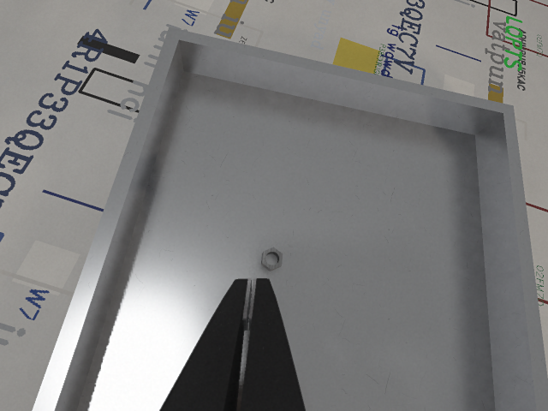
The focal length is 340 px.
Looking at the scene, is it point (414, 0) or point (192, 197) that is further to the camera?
point (414, 0)

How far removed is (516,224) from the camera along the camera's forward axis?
16.8cm

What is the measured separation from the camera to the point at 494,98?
0.230m

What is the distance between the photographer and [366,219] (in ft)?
0.600

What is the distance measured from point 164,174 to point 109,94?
0.060 metres

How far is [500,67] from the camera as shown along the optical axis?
0.791ft

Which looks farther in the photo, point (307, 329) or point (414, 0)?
point (414, 0)

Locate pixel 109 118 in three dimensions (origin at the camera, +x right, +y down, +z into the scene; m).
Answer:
(-0.090, -0.047, 0.186)

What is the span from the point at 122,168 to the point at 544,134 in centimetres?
25.9

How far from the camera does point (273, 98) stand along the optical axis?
0.201 meters

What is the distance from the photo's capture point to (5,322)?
14.6 cm

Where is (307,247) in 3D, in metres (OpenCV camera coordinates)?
(0.017, 0.022, 0.173)

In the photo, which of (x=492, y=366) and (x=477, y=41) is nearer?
(x=492, y=366)

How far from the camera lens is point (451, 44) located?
0.242 metres

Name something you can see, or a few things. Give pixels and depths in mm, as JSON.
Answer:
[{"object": "tray", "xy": [346, 220], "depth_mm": 181}, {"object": "nut", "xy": [274, 253], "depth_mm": 166}]

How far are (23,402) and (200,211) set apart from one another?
10.6 cm

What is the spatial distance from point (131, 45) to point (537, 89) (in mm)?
272

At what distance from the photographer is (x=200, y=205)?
17.3cm
